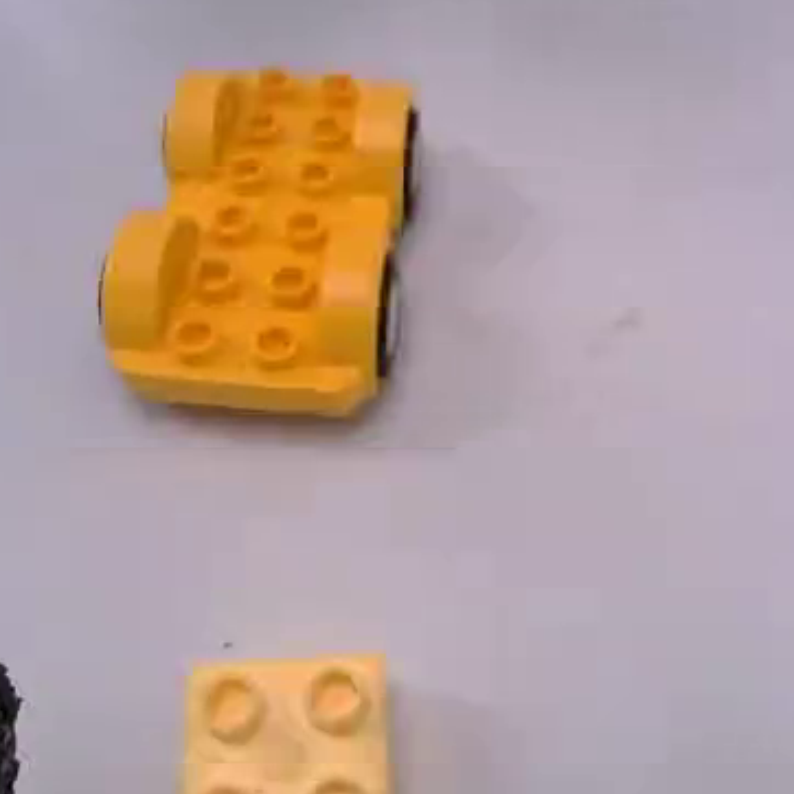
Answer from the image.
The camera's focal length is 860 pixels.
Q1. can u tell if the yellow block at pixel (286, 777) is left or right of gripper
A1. Left

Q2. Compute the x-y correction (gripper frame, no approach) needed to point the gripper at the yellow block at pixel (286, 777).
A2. Left: 0.021 meters and down: 0.036 meters

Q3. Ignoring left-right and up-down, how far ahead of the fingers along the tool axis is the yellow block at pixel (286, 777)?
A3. 0.020 meters

